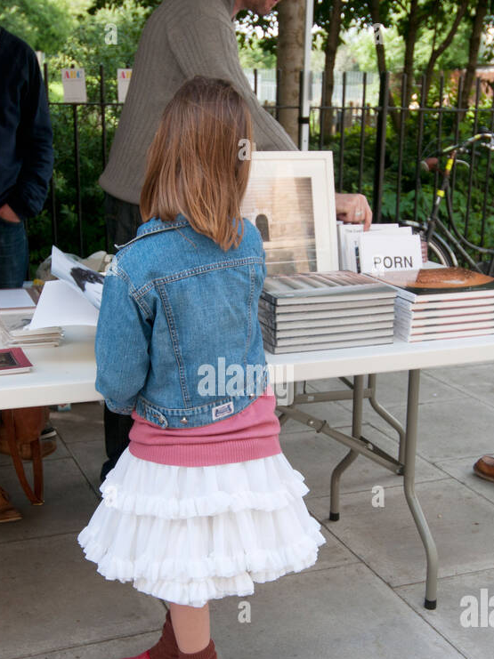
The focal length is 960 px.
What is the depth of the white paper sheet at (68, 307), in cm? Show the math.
Endpoints: (33, 313), (99, 313)
Real span ≈ 16.7 cm
Span in pixels = 99 − 33 = 66 px
Depth = focal length × real span ÷ span in pixels = 960 × 16.7 ÷ 66 = 242.9 cm
